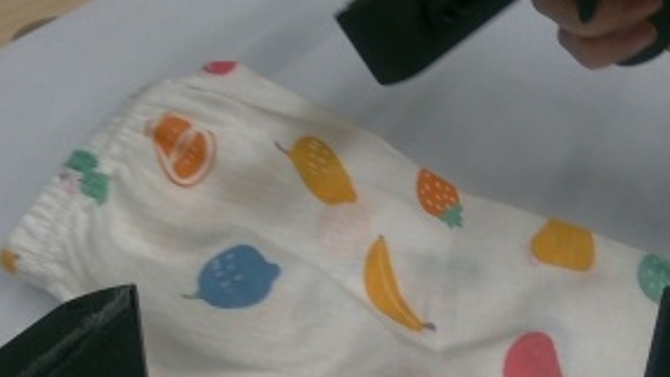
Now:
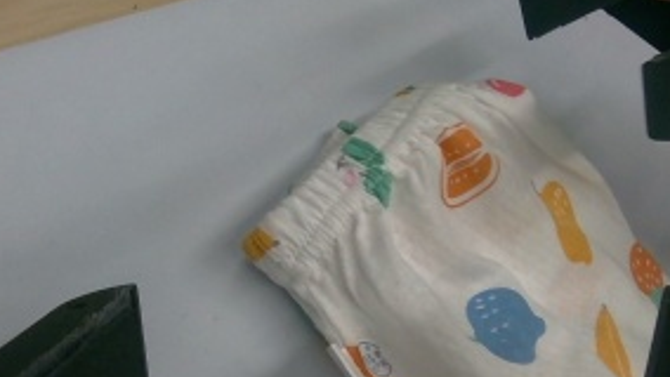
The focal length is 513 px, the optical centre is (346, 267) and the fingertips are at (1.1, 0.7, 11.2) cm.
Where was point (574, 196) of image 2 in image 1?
[335, 144]
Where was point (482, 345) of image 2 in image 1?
[201, 300]
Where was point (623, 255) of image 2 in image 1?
[407, 185]
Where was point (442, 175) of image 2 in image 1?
[162, 162]
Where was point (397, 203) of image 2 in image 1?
[117, 197]
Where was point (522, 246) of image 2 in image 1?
[272, 203]
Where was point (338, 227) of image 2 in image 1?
[63, 230]
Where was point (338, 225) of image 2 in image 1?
[63, 228]
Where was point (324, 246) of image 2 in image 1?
[56, 249]
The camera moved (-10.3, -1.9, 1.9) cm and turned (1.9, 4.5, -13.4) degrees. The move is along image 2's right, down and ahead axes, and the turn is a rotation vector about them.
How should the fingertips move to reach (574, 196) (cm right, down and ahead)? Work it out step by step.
In image 1: (335, 144)
Lens distortion: small
With the camera's turn undone = (335, 144) rotated by (-1.9, -4.5, 13.4) degrees = (322, 158)
Shift in x = 322 - 574 = -252 px
Pixels from centre = 322 - 346 = -24 px
Depth = (focal length · move right - pixels from centre · move ahead) / shift = (513 · (-10.3) - (-24) · 1.9) / (-252) = (-5283.9 - (-45.6)) / (-252) = -5238.3 / (-252) = 20.8 cm
Right of the camera = (x - centre x) · depth / focal length = (574 - 346) · 20.8 / 513 = 9.2 cm
Down from the camera = (y - centre y) · depth / focal length = (196 - 267) · 20.8 / 513 = -2.9 cm
From the fingertips = (right, down, depth) - fingertips = (9.2, -2.9, 20.8) - (1.1, 0.7, 11.2) = (8.1, -3.6, 9.6) cm
Between the fingers? no
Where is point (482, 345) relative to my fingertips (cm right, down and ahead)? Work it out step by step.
In image 1: (201, 300)
Lens distortion: small
With the camera's turn undone = (201, 300) rotated by (-1.9, -4.5, 13.4) degrees = (151, 278)
Shift in x = 151 - 482 = -331 px
Pixels from centre = 151 - 346 = -195 px
Depth = (focal length · move right - pixels from centre · move ahead) / shift = (513 · (-10.3) - (-195) · 1.9) / (-331) = (-5283.9 - (-370.5)) / (-331) = -4913.4 / (-331) = 14.8 cm
Right of the camera = (x - centre x) · depth / focal length = (482 - 346) · 14.8 / 513 = 3.9 cm
Down from the camera = (y - centre y) · depth / focal length = (345 - 267) · 14.8 / 513 = 2.3 cm
From the fingertips = (right, down, depth) - fingertips = (3.9, 2.3, 14.8) - (1.1, 0.7, 11.2) = (2.8, 1.6, 3.6) cm
Between the fingers? no
